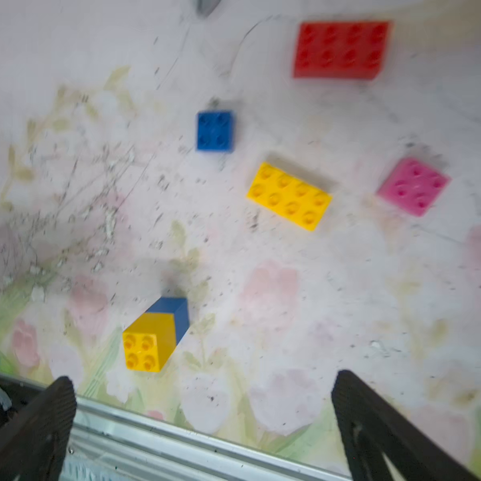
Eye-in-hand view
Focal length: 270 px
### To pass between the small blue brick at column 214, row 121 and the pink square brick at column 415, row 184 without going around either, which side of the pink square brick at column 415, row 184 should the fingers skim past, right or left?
left

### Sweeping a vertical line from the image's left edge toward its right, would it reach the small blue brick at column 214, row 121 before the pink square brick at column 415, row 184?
yes

